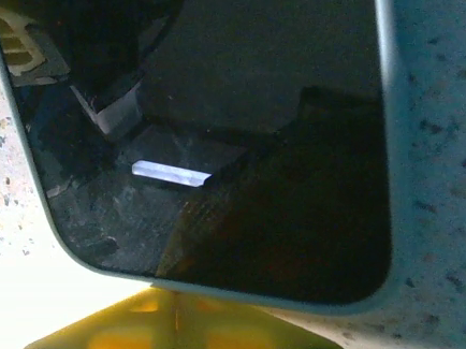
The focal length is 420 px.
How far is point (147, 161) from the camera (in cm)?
7.6
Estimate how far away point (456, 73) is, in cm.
5.7
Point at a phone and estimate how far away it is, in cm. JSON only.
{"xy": [200, 66], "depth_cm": 6.6}
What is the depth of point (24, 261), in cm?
12.5
